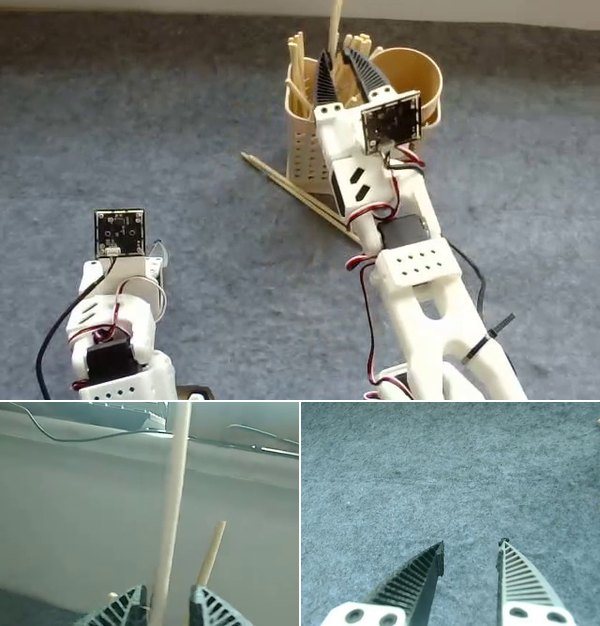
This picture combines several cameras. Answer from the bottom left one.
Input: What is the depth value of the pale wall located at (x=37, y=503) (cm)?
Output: about 47.0 cm
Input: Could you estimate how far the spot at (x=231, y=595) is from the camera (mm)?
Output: about 397 mm
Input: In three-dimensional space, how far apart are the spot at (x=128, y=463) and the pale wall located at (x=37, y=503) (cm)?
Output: about 15.4 cm
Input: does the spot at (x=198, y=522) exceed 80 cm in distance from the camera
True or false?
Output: false
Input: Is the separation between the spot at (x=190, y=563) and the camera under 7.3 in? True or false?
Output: false
